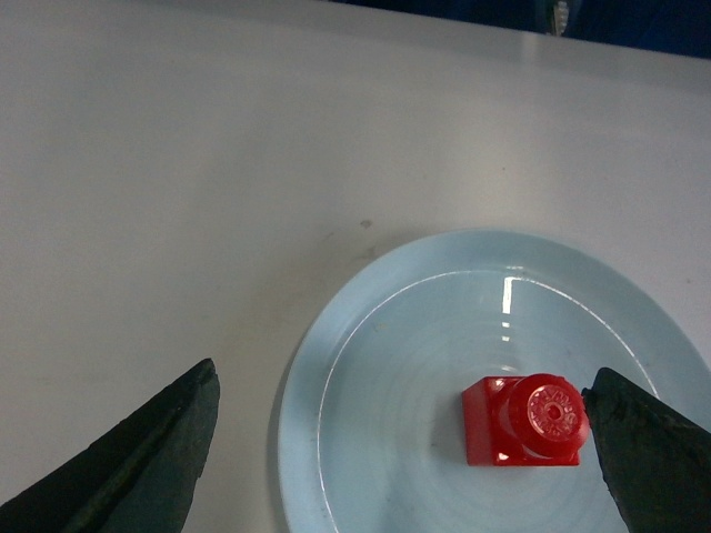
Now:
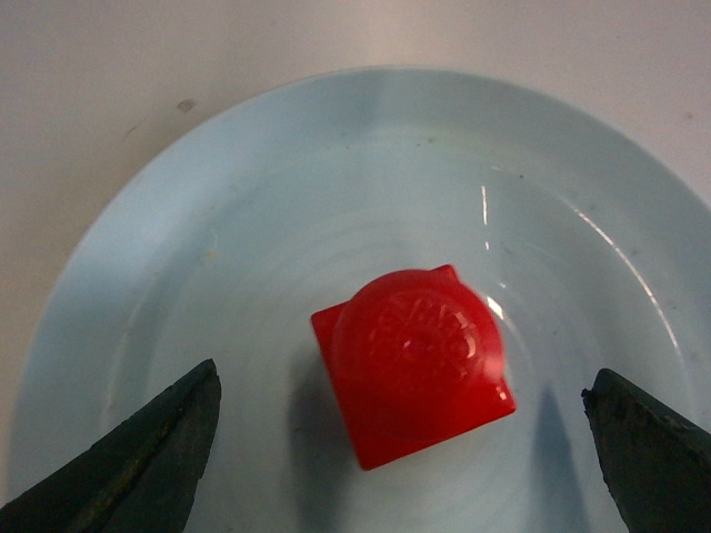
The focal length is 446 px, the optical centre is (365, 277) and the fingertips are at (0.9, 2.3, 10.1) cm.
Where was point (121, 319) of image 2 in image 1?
[330, 361]
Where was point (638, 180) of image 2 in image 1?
[653, 321]
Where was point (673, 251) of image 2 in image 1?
[672, 368]
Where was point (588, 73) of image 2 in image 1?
[626, 242]
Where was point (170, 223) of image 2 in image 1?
[363, 304]
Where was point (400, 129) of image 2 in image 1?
[506, 264]
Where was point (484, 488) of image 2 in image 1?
[546, 497]
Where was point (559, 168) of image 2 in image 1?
[604, 304]
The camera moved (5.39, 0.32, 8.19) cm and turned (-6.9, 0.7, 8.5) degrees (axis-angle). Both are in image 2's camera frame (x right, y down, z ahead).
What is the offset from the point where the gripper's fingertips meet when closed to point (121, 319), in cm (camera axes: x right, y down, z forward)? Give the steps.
Same point in image 1: (330, 361)
Lens distortion: small
Without the rotation = (330, 361) rotated by (6.9, -0.7, -8.5) degrees = (334, 311)
Parallax in x = 334 − 121 = 213 px
Pixels from centre = 334 − 365 = -31 px
Depth = (focal length × move right − pixels from centre × move ahead) ÷ parallax = (446 × 5.39 − (-31) × 8.19) ÷ 213 = (2403.94 − (-253.89)) ÷ 213 = 2657.83 ÷ 213 = 12.5 cm
Right of the camera = (x − centre x) × depth ÷ focal length = (121 − 365) × 12.5 ÷ 446 = -6.8 cm
Down from the camera = (y − centre y) × depth ÷ focal length = (319 − 277) × 12.5 ÷ 446 = 1.2 cm
Offset = (right, down, depth) − fingertips = (-6.8, 1.2, 12.5) − (0.9, 2.3, 10.1) = (-7.7, -1.1, 2.4) cm
Between the fingers? no
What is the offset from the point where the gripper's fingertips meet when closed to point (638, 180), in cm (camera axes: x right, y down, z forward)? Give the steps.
Same point in image 1: (653, 321)
Lens distortion: small
Without the rotation = (653, 321) rotated by (6.9, -0.7, -8.5) degrees = (645, 225)
Parallax in y = 225 − 180 = 45 px
Pixels from centre = 225 − 277 = -52 px
Depth = (focal length × move down − pixels from centre × move ahead) ÷ parallax = (446 × 0.32 − (-52) × 8.19) ÷ 45 = (142.72 − (-425.88)) ÷ 45 = 568.6 ÷ 45 = 12.6 cm
Right of the camera = (x − centre x) × depth ÷ focal length = (638 − 365) × 12.6 ÷ 446 = 7.7 cm
Down from the camera = (y − centre y) × depth ÷ focal length = (180 − 277) × 12.6 ÷ 446 = -2.7 cm
Offset = (right, down, depth) − fingertips = (7.7, -2.7, 12.6) − (0.9, 2.3, 10.1) = (6.8, -5.0, 2.5) cm
Between the fingers? no
